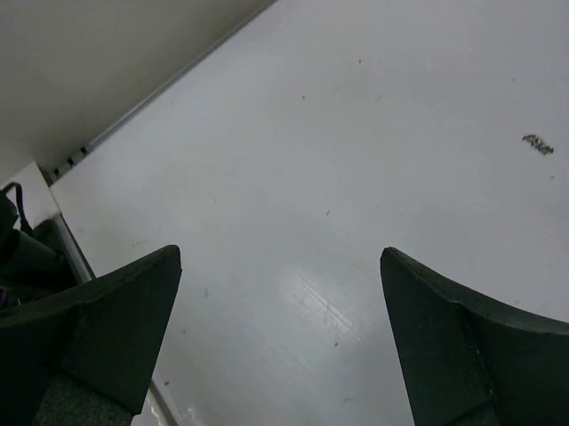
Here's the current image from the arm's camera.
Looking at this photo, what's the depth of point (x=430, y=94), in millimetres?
Approx. 391 mm.

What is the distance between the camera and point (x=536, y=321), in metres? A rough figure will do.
Approx. 0.07 m.

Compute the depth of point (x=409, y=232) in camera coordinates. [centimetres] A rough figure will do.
Approx. 30 cm.

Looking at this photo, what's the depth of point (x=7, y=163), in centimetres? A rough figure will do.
Approx. 59 cm.

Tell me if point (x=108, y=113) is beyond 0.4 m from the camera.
Yes.

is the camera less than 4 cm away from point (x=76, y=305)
No.

